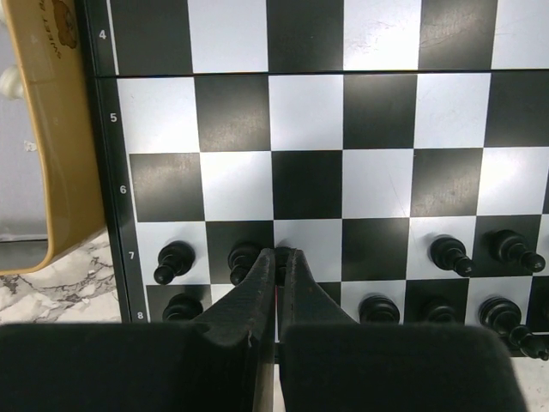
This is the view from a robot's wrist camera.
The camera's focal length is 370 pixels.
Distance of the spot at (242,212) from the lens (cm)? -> 17.2
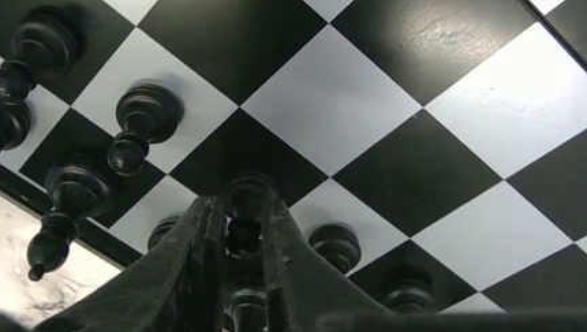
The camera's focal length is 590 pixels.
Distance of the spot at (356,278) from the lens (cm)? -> 18.4
